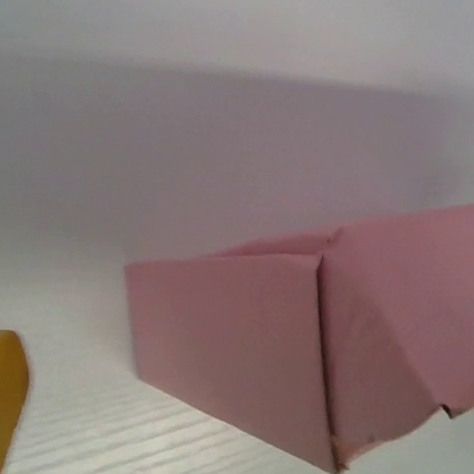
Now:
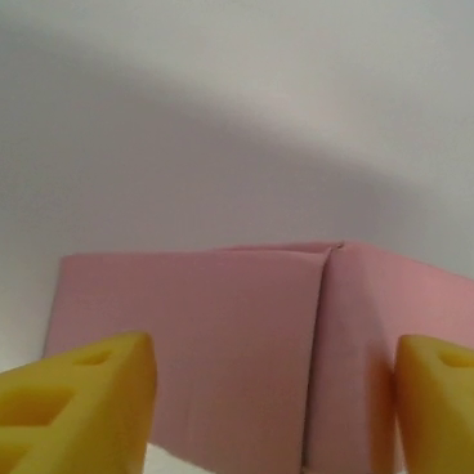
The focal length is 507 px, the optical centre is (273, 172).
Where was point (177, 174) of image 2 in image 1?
[237, 84]
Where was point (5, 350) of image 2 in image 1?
[106, 222]
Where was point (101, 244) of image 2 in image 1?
[176, 141]
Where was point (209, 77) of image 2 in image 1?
[260, 0]
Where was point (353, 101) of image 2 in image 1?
[405, 21]
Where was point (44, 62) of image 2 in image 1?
out of view
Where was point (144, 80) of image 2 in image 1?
[202, 3]
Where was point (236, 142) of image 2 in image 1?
[290, 57]
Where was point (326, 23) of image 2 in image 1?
out of view
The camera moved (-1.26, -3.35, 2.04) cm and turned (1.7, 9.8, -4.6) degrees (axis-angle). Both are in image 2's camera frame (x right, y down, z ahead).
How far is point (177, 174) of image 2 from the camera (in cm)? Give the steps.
Same point in image 1: (237, 84)
Lens distortion: small
With the camera's turn undone = (237, 84) rotated by (-1.7, -9.8, 4.6) degrees = (155, 91)
Shift in y = 91 - 174 = -83 px
Pixels from centre = 91 - 172 = -81 px
Depth = (focal length * move down - pixels from centre * move ahead) / shift = (507 * (-3.35) - (-81) * 2.04) / (-83) = (-1698.45 - (-165.24)) / (-83) = -1533.21 / (-83) = 18.5 cm
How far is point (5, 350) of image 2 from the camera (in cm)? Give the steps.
Same point in image 1: (106, 222)
Lens distortion: small
With the camera's turn undone = (106, 222) rotated by (-1.7, -9.8, 4.6) degrees = (-2, 223)
Shift in y = 223 - 350 = -127 px
Pixels from centre = 223 - 172 = 51 px
Depth = (focal length * move down - pixels from centre * move ahead) / shift = (507 * (-3.35) - 51 * 2.04) / (-127) = (-1698.45 - 104.04) / (-127) = -1802.49 / (-127) = 14.2 cm
